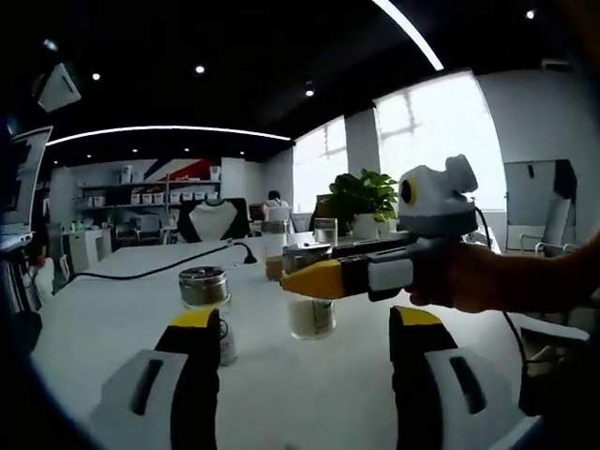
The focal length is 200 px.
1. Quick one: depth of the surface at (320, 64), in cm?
approximately 200.8 cm
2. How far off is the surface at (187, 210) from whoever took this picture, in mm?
approximately 1081 mm
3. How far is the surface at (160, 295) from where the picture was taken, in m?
approximately 0.264 m
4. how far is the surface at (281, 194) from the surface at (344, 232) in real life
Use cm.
approximately 400.3 cm
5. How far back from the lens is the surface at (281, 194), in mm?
approximately 4896 mm
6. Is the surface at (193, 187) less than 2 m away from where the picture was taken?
no
